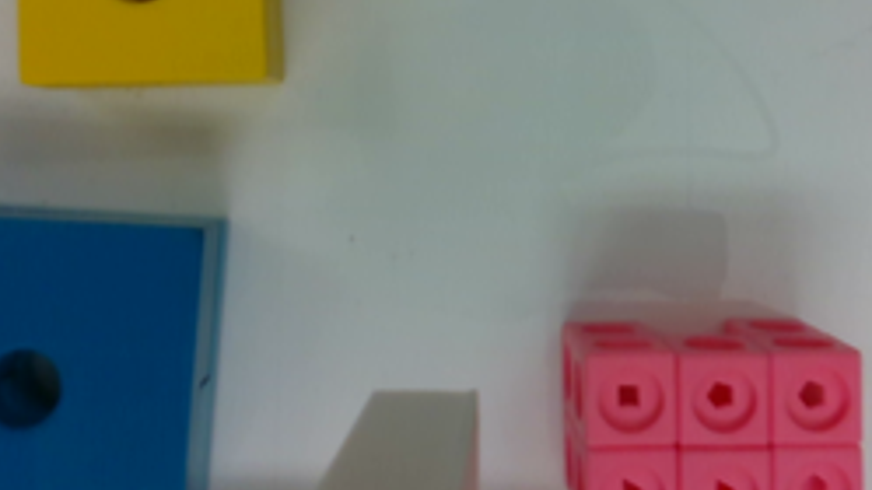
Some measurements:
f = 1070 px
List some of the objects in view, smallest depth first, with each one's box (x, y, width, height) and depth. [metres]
- pink linking cube block: [564, 322, 112, 126], 0.226 m
- pink linking cube block: [725, 318, 136, 126], 0.229 m
- pink linking cube block: [672, 336, 98, 112], 0.229 m

